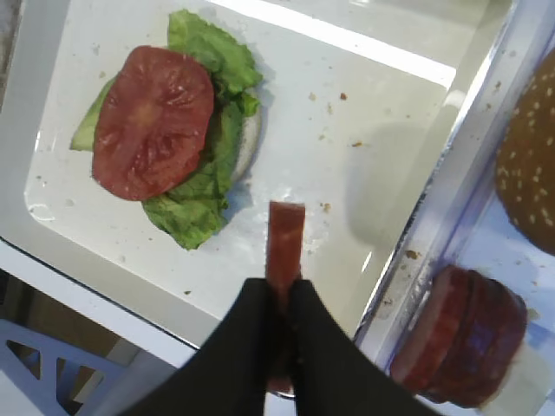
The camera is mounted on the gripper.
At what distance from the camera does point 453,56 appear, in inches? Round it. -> 8 inches
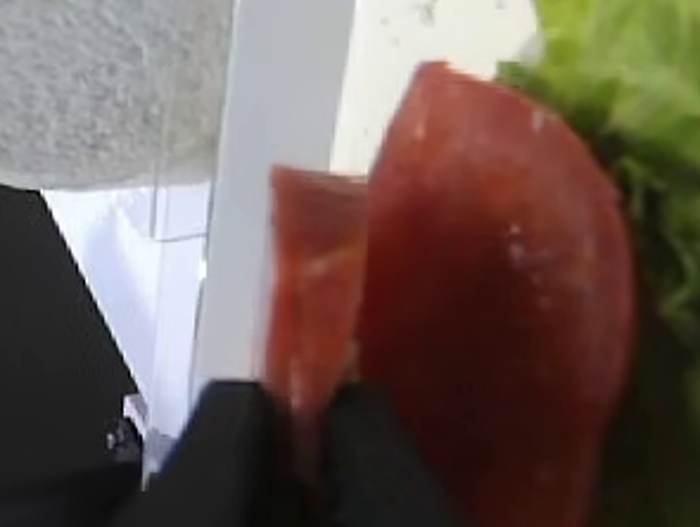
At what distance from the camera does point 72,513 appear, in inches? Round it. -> 19 inches
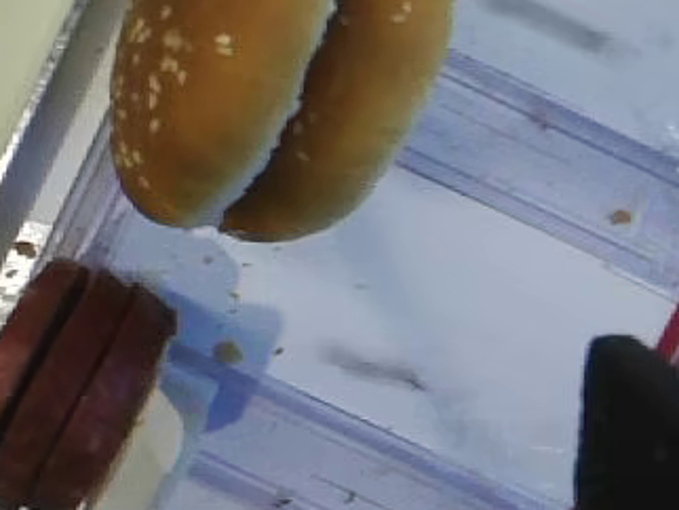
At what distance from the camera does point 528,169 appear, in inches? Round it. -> 12 inches
